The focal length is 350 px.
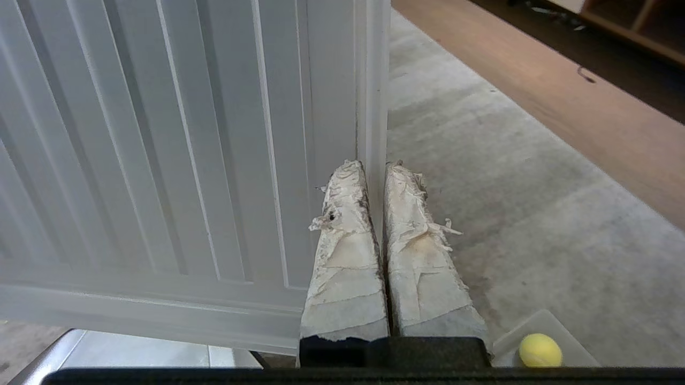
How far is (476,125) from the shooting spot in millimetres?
1006

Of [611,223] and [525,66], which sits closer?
[611,223]

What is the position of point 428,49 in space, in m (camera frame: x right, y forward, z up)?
(0.310, 1.267, 0.538)

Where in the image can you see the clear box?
[541,324]

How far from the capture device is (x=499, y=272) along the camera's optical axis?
735 millimetres

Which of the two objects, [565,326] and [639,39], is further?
[639,39]

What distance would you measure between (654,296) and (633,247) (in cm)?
10.7

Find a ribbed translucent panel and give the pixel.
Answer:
[160,160]

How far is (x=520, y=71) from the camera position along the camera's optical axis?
1143mm

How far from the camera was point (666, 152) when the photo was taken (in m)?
0.895

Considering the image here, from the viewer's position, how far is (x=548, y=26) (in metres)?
1.281

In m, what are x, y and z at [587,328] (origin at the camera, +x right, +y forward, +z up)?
(0.464, 0.656, -0.252)

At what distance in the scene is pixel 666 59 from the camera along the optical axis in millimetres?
1067

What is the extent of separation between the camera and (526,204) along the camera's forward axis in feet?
2.725

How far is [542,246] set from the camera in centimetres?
76.2

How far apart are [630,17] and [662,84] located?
225mm

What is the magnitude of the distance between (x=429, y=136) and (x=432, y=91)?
0.210 meters

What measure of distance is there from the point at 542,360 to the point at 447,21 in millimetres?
1271

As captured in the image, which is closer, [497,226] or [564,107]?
[497,226]
